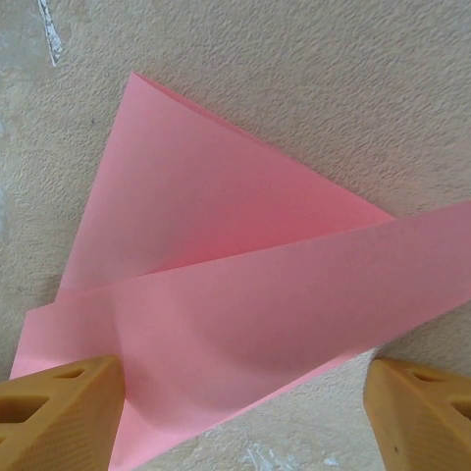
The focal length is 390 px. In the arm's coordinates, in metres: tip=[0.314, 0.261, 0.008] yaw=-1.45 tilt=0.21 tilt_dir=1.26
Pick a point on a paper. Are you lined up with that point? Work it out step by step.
Paper: pixel (233, 274)
Spot straight below the gripper: (249, 372)
Error right in the image ≈ -0.003 m
Error up in the image ≈ 0.027 m
Image right, in the arm's axes = (cos(yaw), sin(yaw)) = (cos(-1.45), sin(-1.45)) = (0.121, -0.993)
Image up, in the arm's axes = (-sin(yaw), cos(yaw)) = (0.993, 0.121)
Move = error right · image right + error up · image up = -0.003 · (0.121, -0.993) + 0.027 · (0.993, 0.121) = (0.026, 0.006) m
Goal = tip + move = (0.314, 0.261) + (0.026, 0.006) = (0.340, 0.267) m
Length of the move = √(0.026² + 0.006²) = 0.027 m
Lined up (within 0.02 m)? 0.027 ≥ 0.02, so no
